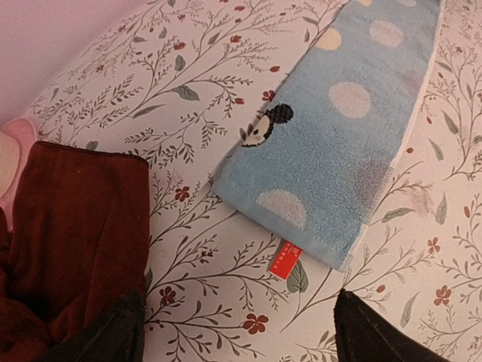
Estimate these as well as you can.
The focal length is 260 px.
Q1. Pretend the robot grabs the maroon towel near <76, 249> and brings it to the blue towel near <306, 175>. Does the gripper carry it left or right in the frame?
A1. Right.

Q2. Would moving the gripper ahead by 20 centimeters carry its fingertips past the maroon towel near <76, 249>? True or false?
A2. True.

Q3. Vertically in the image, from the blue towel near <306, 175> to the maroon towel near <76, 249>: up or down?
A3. Down.

